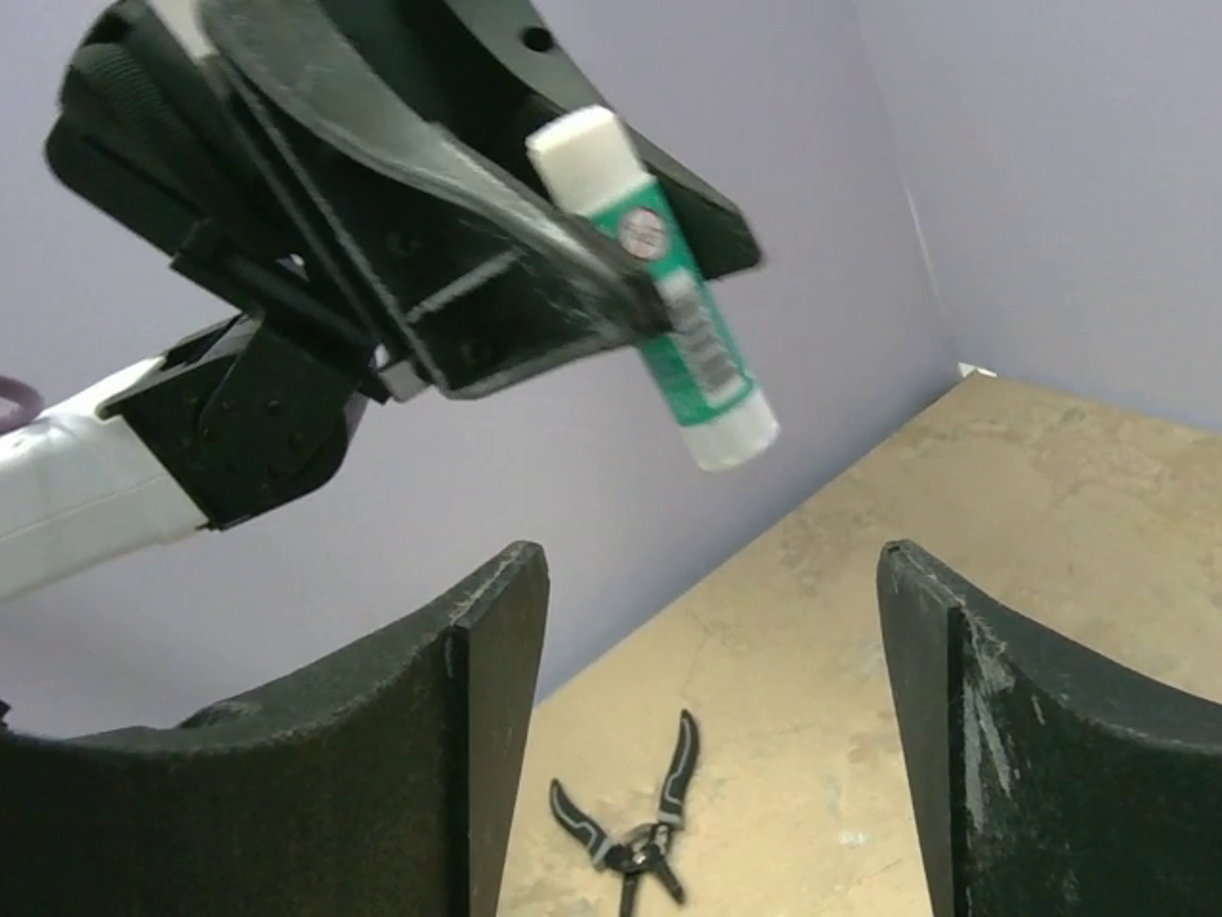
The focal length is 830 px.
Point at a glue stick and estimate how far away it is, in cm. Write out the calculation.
Position in the image: (602, 186)
Edge pixels: (564, 117), (750, 458)
Apparent size = √((750 - 564)² + (458 - 117)²) = 388 px
Real size ≈ 7.5 cm
Depth = focal length · real size / apparent size = 830 · 7.5 / 388 = 16.0 cm
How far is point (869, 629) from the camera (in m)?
0.68
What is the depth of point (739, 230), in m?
0.16
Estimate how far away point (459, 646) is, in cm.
10.2
